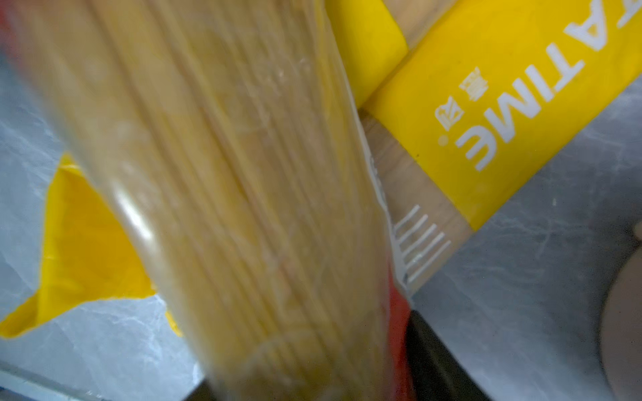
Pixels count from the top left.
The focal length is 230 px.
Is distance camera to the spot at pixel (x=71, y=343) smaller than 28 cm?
yes
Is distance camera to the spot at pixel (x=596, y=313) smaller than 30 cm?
yes
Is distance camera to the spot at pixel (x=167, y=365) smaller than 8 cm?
no
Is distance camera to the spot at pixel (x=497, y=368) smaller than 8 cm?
no
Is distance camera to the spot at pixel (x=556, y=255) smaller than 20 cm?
yes
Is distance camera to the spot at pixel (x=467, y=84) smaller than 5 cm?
no
